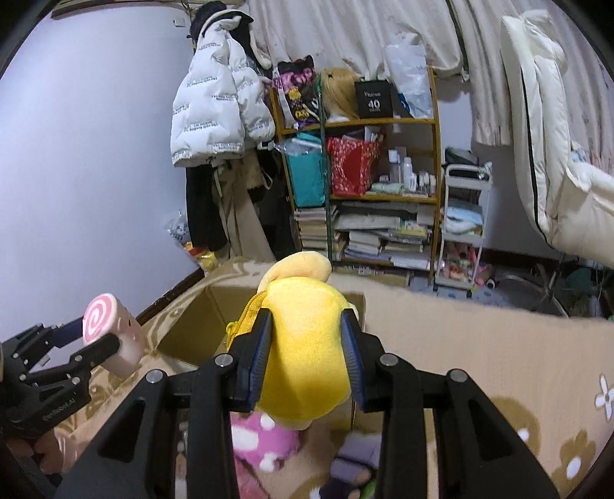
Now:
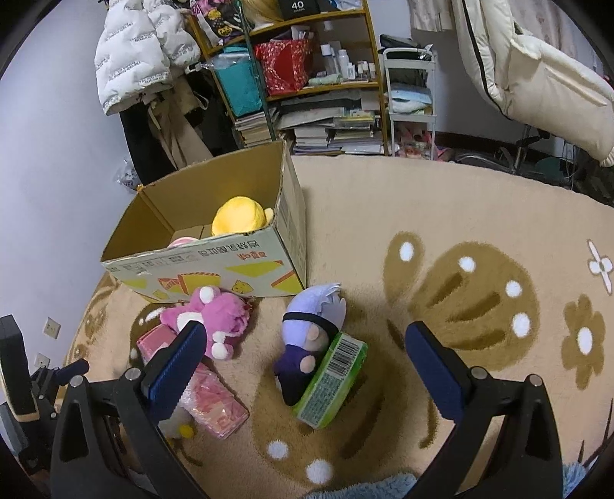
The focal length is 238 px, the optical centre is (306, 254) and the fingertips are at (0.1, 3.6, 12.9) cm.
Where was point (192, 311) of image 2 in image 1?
[248, 430]
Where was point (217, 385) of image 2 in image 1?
[256, 488]
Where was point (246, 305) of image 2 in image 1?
[299, 435]
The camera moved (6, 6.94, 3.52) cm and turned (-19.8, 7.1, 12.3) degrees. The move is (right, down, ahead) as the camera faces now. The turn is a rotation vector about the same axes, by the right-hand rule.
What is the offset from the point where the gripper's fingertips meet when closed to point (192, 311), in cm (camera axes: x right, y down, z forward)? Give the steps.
Same point in image 1: (248, 430)
Lens distortion: too large to triangulate
Depth ~ 22.4 cm
Right of the camera ~ -11.9 cm
Down from the camera ~ 6.0 cm
Offset = (right, down, depth) - fingertips = (-11.9, 6.0, 22.4) - (0.1, 3.6, 12.9) = (-12.0, 2.4, 9.5) cm
Between the fingers? no
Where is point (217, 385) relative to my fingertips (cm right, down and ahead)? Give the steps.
Same point in image 1: (256, 488)
Lens distortion: too large to triangulate
Depth ~ 20.2 cm
Right of the camera ~ -9.0 cm
Down from the camera ~ 13.2 cm
Offset = (right, down, depth) - fingertips = (-9.0, 13.2, 20.2) - (0.1, 3.6, 12.9) = (-9.1, 9.6, 7.3) cm
Between the fingers? no
